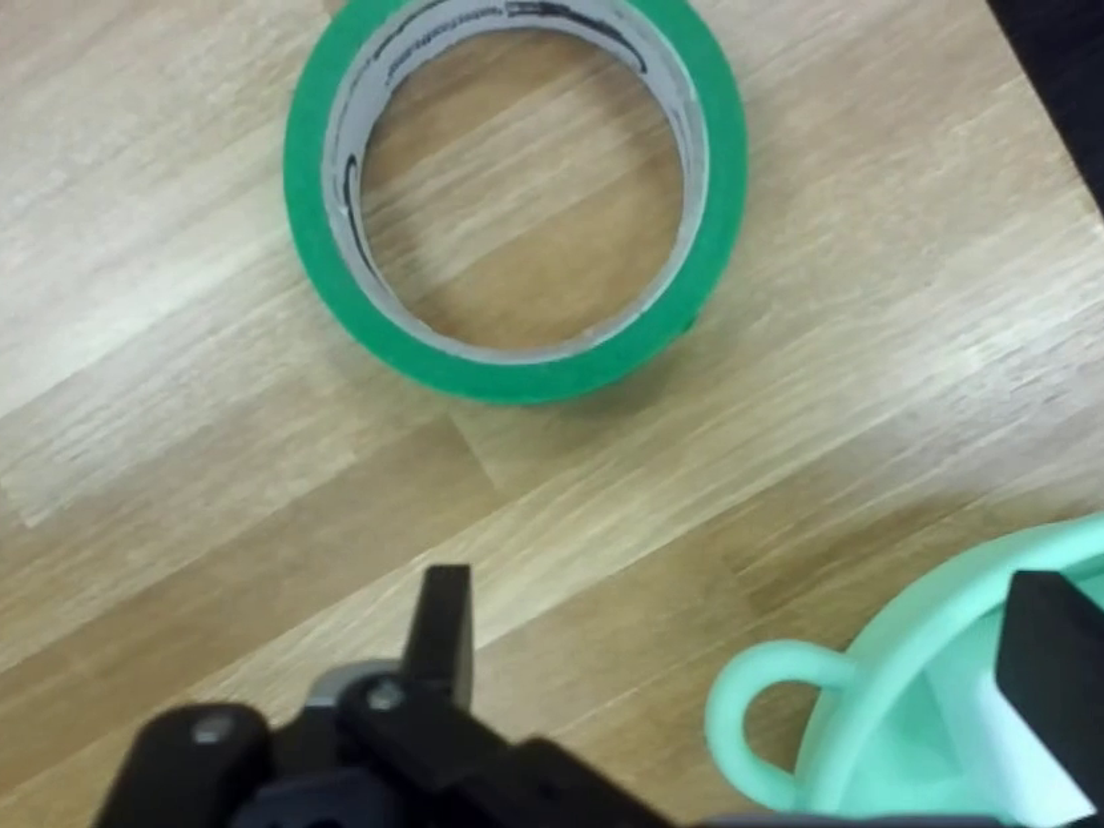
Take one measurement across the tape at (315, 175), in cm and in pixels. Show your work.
Physical size ≈ 9.8 cm
Edges: (286, 202), (744, 202)
Size in pixels = 744 − 286 = 458 px
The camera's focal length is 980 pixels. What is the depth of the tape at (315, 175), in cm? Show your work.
Distance = focal length × physical size / size in pixels = 980 × 9.8 / 458 = 21.0 cm
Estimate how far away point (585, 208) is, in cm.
23.2
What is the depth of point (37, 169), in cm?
23.7
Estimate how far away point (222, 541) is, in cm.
24.2
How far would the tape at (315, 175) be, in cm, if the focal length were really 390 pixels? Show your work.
Distance = focal length × physical size / size in pixels = 390 × 9.8 / 458 = 8.3 cm
